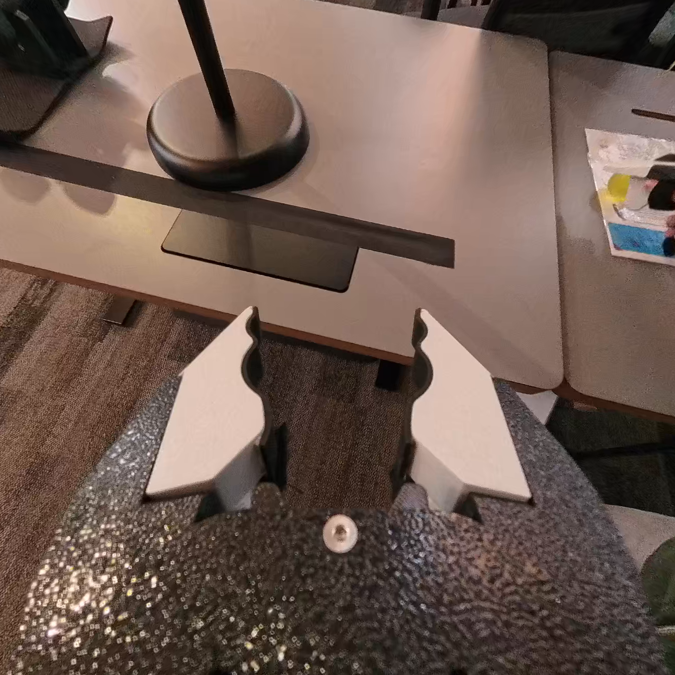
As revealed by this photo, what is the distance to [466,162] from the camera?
454 mm

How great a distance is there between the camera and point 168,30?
22.04 inches

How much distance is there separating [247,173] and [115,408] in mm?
968

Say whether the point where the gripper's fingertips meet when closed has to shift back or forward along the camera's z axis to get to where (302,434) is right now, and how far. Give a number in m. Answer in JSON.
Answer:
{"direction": "forward", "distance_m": 0.801}

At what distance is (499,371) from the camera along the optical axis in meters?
0.33

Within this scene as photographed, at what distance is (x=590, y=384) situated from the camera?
0.34 metres

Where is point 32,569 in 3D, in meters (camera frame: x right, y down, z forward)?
(-0.863, 0.656, 0.801)

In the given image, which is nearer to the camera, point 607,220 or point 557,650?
point 557,650

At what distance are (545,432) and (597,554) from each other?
0.090 ft

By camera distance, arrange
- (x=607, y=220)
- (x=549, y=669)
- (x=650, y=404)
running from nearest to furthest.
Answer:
(x=549, y=669) → (x=650, y=404) → (x=607, y=220)

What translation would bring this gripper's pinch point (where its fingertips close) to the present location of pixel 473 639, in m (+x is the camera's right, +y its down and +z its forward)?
(0.019, 0.057, -0.113)

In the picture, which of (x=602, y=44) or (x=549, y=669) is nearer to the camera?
(x=549, y=669)

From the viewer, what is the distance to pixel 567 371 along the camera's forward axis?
0.35 m

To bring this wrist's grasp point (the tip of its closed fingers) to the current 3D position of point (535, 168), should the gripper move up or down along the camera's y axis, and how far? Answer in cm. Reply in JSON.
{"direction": "up", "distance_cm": 25.6}

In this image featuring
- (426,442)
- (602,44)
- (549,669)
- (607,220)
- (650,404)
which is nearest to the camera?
(549,669)

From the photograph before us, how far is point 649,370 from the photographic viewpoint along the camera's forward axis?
0.35 metres

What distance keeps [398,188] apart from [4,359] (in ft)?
4.72

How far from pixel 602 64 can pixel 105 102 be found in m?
0.98

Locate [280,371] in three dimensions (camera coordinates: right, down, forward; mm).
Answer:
(-208, 124, 1027)

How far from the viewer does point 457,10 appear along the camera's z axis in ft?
2.81

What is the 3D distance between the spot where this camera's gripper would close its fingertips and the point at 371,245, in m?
0.27

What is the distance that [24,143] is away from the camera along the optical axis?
0.44 meters

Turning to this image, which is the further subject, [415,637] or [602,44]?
[602,44]

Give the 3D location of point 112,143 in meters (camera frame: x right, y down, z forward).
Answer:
(-0.351, -0.302, 0.442)

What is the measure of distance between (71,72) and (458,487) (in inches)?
31.48

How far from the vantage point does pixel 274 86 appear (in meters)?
0.46

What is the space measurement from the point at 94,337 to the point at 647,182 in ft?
4.90
